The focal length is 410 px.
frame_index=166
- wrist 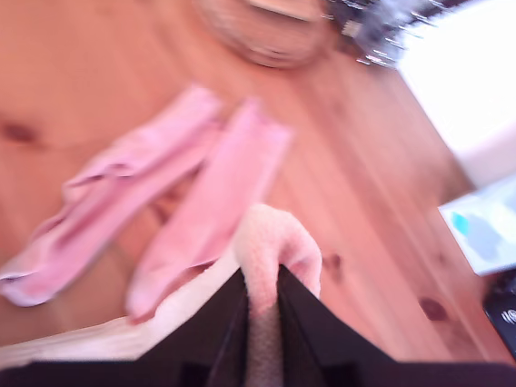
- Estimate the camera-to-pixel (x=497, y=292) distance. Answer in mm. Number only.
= 528
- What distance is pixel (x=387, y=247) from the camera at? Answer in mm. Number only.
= 486
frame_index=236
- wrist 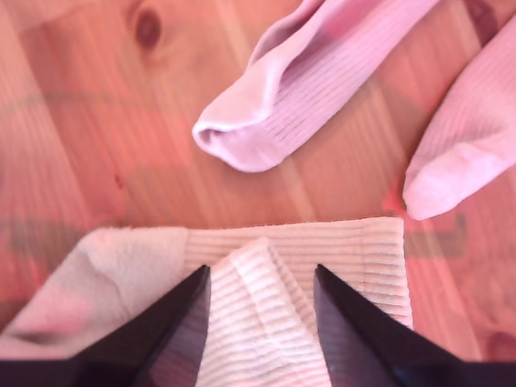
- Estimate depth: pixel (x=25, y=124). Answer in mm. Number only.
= 183
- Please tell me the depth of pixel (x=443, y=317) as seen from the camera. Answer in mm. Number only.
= 183
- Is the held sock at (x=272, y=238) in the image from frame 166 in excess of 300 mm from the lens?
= No
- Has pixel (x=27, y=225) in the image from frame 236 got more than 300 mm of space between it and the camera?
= No
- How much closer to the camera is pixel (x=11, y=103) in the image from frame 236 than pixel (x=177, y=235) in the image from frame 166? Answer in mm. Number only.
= 172
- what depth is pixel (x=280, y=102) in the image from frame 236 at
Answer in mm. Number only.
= 160
